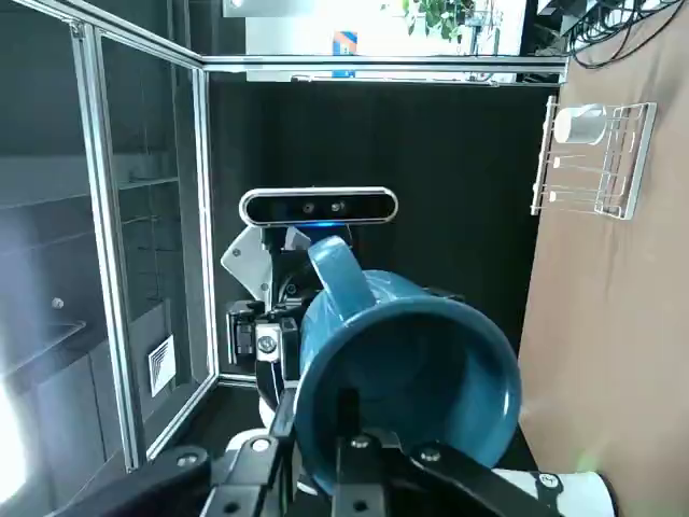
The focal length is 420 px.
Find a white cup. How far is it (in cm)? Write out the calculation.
Pixel: (579, 124)
Edge pixels: (580, 106), (580, 143)
Size in pixels = 143 - 106 = 37 px
True size ~ 7.6 cm
Distance = focal length * true size / size in pixels = 420 * 7.6 / 37 = 86.3 cm
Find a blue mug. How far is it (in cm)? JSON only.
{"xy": [429, 365], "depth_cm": 19.1}
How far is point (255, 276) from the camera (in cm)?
34.3
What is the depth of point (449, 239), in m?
1.41
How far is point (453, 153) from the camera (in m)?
1.34
